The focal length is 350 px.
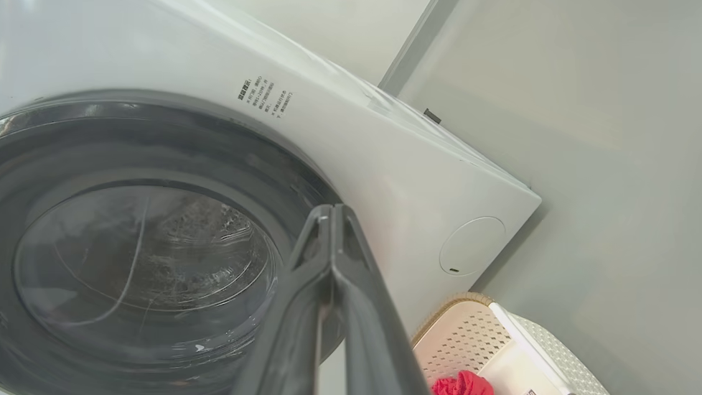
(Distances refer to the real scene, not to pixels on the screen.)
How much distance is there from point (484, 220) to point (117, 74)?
1.603ft

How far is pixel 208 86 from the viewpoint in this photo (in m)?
0.353

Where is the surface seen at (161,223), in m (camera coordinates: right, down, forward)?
(-0.247, 0.034, 0.460)

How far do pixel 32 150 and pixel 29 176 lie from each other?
0.029 metres

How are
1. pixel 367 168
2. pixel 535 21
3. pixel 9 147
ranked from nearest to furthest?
pixel 9 147 → pixel 367 168 → pixel 535 21

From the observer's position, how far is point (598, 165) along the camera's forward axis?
512 millimetres

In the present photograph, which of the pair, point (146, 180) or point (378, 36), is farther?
point (378, 36)

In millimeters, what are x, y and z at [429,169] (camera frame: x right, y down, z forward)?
(103, -37, 467)

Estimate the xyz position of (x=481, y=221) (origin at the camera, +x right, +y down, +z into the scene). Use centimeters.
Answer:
(19.5, 3.6, 53.3)

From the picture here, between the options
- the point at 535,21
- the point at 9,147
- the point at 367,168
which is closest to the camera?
the point at 9,147

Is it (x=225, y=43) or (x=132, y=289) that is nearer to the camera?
(x=225, y=43)

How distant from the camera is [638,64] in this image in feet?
1.662

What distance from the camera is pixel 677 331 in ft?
1.220

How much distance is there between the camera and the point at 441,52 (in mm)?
990

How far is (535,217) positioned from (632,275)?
0.541ft

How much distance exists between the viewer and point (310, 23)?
87.0 centimetres

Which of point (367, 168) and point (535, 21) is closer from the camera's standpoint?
point (367, 168)

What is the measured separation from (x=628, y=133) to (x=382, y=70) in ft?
2.047

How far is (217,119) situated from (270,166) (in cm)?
7.0

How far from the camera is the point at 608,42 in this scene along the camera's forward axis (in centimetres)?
56.1

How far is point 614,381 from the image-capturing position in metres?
0.406

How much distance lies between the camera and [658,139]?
1.488 ft

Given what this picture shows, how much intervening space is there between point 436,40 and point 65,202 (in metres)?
0.936
